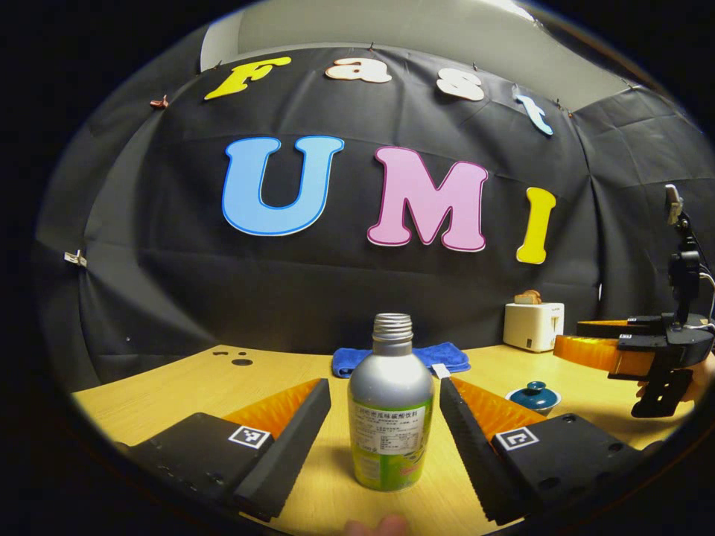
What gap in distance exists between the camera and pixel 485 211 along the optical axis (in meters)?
0.606

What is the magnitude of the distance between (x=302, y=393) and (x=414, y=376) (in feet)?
0.232

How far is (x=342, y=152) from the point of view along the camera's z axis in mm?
555

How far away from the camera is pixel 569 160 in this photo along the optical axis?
0.617 metres

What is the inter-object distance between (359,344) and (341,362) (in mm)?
117

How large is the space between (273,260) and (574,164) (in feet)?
4.044

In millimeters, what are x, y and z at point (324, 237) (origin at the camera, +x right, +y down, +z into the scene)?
(-80, -83, 567)

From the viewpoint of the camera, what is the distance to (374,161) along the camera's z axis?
1.842 ft

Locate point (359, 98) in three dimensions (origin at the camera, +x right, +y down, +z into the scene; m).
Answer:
(-0.021, -0.570, 0.545)

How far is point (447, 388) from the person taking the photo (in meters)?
0.126

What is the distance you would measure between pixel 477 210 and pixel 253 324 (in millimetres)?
693

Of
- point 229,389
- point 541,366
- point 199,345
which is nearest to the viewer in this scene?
point 229,389

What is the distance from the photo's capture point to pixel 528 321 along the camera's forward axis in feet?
1.834

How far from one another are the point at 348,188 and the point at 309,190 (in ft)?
0.310

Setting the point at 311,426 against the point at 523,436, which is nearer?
the point at 523,436

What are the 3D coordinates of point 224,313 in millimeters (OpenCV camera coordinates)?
(-358, 130, 559)

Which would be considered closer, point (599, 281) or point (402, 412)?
point (402, 412)

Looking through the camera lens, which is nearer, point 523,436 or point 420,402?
point 523,436

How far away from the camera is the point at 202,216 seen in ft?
1.734

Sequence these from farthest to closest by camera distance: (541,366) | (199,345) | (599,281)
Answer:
(599,281) → (199,345) → (541,366)

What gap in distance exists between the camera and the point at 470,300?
620mm

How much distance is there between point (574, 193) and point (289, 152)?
1.045m

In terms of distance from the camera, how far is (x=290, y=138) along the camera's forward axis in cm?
53.9
